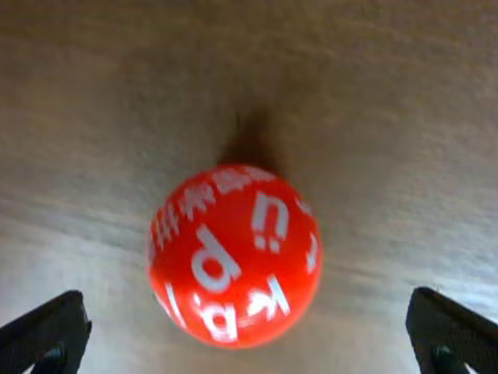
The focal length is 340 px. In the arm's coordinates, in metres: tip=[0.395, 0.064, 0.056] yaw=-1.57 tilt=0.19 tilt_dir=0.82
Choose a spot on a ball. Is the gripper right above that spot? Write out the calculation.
Ball: at (234, 244)
Spot straight below the gripper: (249, 299)
Error right in the image ≈ -0.005 m
Error up in the image ≈ 0.015 m
Image right, in the arm's axes = (cos(yaw), sin(yaw)) = (cos(-1.57), sin(-1.57)) = (0.001, -1.000)
Image up, in the arm's axes = (-sin(yaw), cos(yaw)) = (1.000, 0.001)
Move = error right × image right + error up × image up = -0.005 × (0.001, -1.000) + 0.015 × (1.000, 0.001) = (0.015, 0.005) m
Goal = tip + move = (0.395, 0.064) + (0.015, 0.005) = (0.410, 0.069) m
Distance to move = √(0.015² + 0.005²) = 0.016 m
Lined up (within 0.02 m)? 0.016 < 0.02, so yes
